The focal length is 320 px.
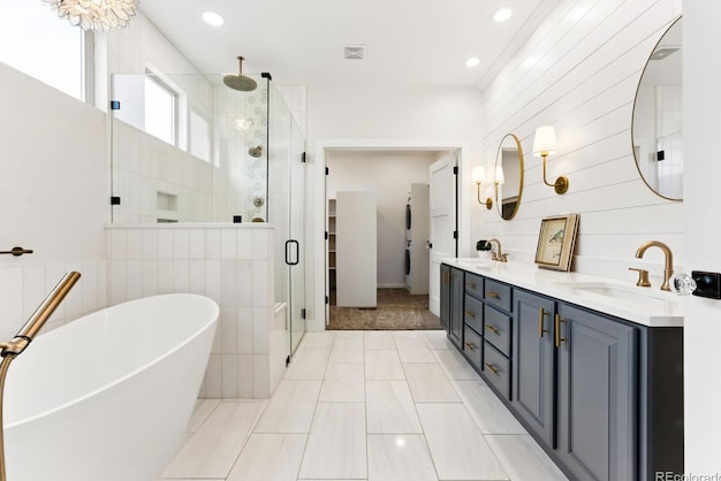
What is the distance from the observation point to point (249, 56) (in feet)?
10.2

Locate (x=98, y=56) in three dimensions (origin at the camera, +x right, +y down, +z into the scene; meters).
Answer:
(-1.81, -1.27, 2.21)

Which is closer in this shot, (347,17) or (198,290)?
(198,290)

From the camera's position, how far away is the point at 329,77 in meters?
3.44

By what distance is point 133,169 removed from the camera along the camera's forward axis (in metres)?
2.31

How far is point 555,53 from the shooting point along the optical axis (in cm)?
230

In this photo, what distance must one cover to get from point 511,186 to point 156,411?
297 centimetres

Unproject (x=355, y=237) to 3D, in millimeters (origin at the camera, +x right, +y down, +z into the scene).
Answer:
(-79, -46, 4918)

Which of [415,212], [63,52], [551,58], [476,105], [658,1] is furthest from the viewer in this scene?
[415,212]

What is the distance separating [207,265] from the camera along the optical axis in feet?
6.91

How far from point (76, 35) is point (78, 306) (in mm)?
1761

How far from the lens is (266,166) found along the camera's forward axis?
2.48 meters

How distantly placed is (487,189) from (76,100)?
11.4 feet

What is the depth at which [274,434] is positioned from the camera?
1724 mm

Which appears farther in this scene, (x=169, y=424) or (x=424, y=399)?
(x=424, y=399)

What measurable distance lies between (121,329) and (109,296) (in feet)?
1.54

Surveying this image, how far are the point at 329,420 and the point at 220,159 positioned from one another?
221cm

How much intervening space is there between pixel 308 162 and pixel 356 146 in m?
0.58

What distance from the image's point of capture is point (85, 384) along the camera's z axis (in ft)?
5.26

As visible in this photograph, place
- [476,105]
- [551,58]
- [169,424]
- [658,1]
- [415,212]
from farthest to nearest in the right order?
[415,212] → [476,105] → [551,58] → [658,1] → [169,424]

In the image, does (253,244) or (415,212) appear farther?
(415,212)

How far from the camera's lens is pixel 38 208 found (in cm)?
165

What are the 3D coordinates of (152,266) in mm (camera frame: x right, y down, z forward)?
(-1382, 172, 2118)
